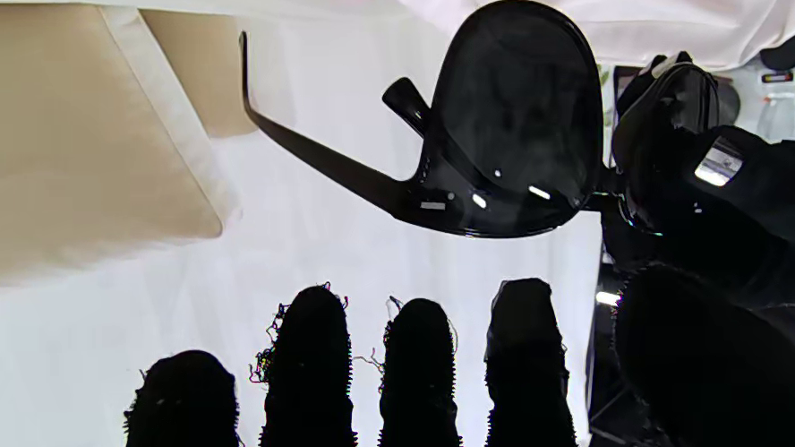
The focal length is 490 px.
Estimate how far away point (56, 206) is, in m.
0.40
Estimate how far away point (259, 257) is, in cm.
53.8
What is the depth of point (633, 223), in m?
0.20
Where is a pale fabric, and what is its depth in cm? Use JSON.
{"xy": [32, 169], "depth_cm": 38.4}
